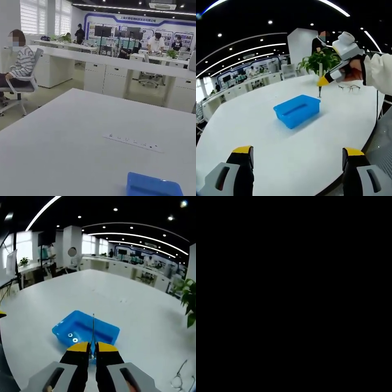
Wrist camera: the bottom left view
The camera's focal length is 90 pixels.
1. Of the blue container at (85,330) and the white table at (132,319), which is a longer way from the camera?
The white table is further away.
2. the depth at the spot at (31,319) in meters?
Estimated at 0.274 metres.
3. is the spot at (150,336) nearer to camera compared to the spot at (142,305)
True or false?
true
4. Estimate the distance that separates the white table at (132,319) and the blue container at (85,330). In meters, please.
I get 0.216 metres.
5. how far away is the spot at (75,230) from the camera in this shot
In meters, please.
It's 3.178 metres away.
